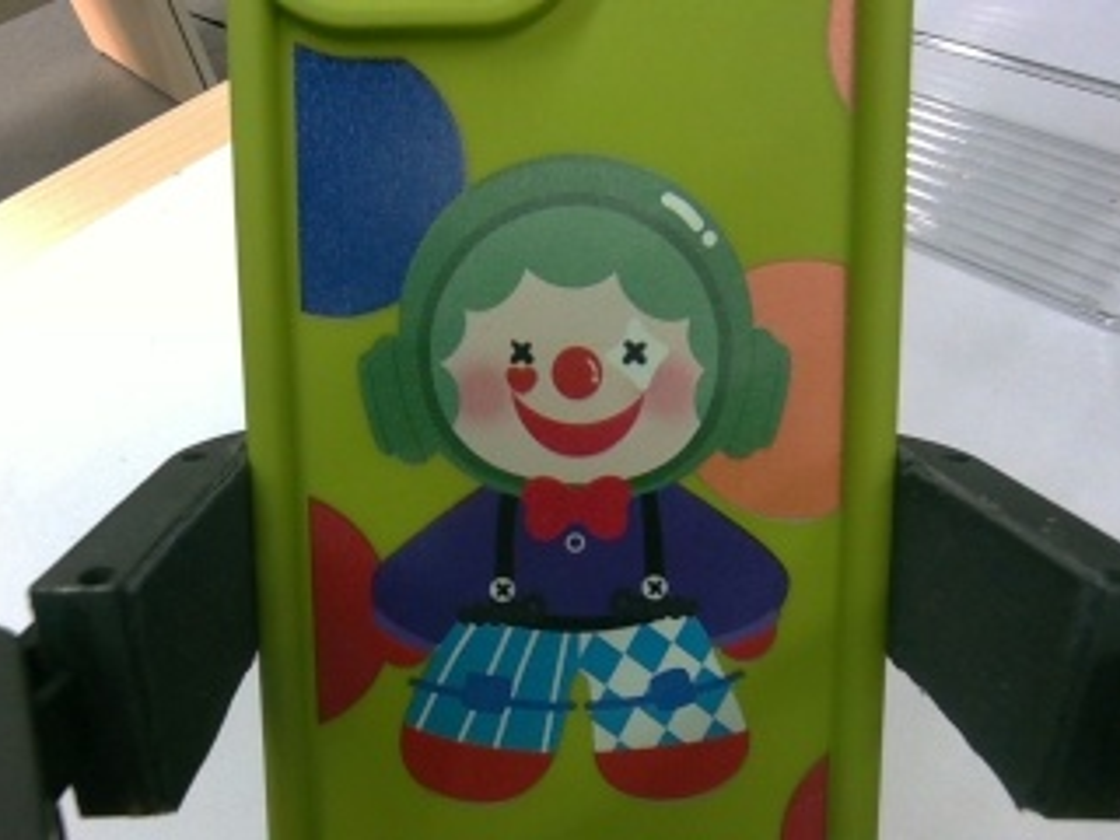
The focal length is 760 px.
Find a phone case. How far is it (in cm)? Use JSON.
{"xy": [568, 187], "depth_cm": 7.7}
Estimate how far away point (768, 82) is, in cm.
7.5
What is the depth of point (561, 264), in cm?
7.7
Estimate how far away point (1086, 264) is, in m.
0.272
